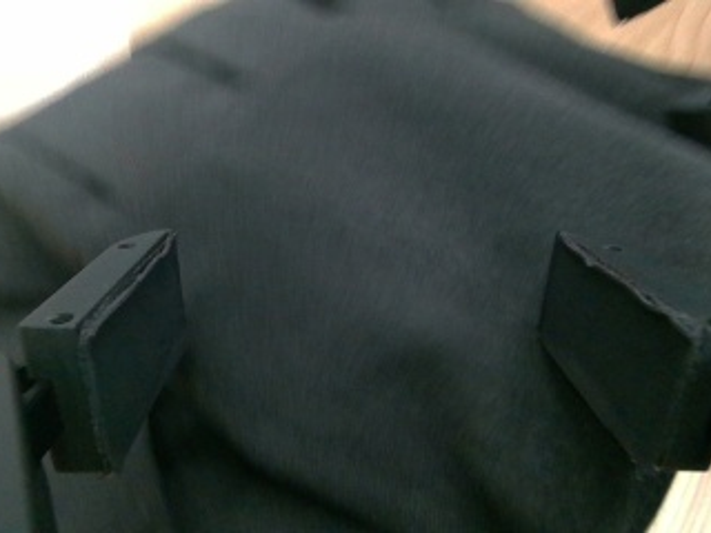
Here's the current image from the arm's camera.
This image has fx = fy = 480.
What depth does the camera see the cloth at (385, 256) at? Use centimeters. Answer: 14.0 centimeters, roughly.
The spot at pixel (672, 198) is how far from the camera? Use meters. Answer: The depth is 0.138 meters.
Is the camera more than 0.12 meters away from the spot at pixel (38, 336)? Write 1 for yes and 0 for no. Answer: 0
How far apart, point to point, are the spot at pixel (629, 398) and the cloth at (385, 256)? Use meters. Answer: My estimate is 0.072 meters.
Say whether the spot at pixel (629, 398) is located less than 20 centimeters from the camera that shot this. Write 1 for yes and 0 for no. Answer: 1
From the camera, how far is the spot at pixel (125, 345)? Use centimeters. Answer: I'd estimate 8.2 centimeters.
